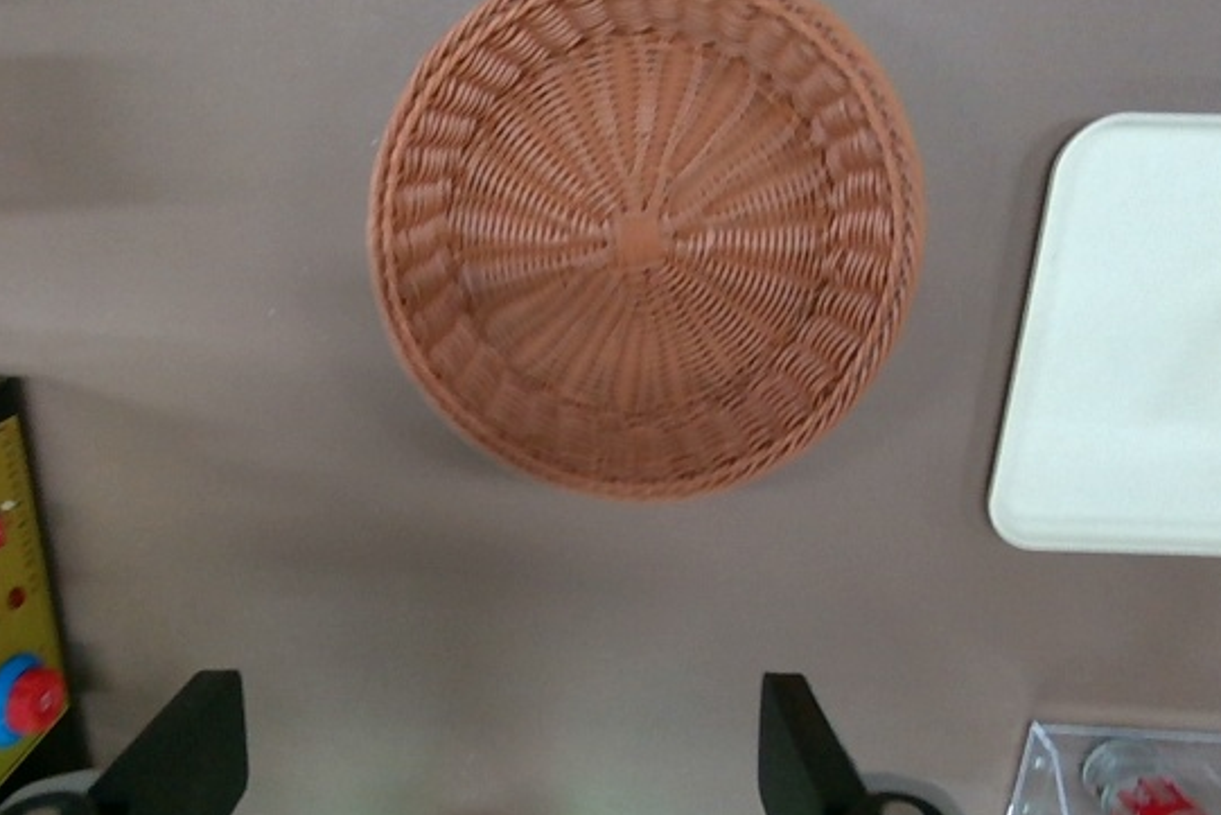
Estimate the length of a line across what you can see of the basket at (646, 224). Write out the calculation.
Actual span ≈ 28.8 cm
Opposite edges: (371, 222), (921, 222)
Span in the image = 921 − 371 = 550 px
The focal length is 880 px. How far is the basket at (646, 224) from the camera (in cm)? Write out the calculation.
Depth = focal length × actual span / span in the image = 880 × 28.8 / 550 = 46.1 cm
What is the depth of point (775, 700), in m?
0.14
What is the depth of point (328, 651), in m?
0.63
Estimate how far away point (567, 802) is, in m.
0.67
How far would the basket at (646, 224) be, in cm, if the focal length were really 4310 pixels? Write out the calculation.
Depth = focal length × actual span / span in the image = 4310 × 28.8 / 550 = 225.7 cm
